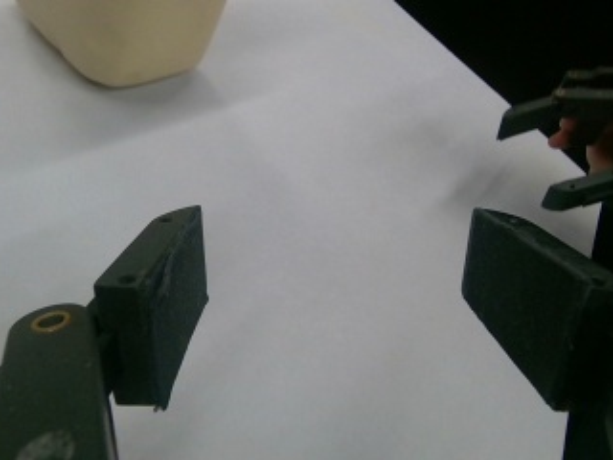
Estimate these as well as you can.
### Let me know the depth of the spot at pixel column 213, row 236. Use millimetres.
about 201 millimetres

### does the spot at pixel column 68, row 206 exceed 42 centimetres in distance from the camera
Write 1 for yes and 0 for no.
0

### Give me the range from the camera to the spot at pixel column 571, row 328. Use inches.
about 2.9 inches

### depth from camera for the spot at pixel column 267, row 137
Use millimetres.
about 262 millimetres

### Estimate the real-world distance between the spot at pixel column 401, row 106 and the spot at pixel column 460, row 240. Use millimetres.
about 140 millimetres

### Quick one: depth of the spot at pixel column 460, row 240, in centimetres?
about 30.2 centimetres

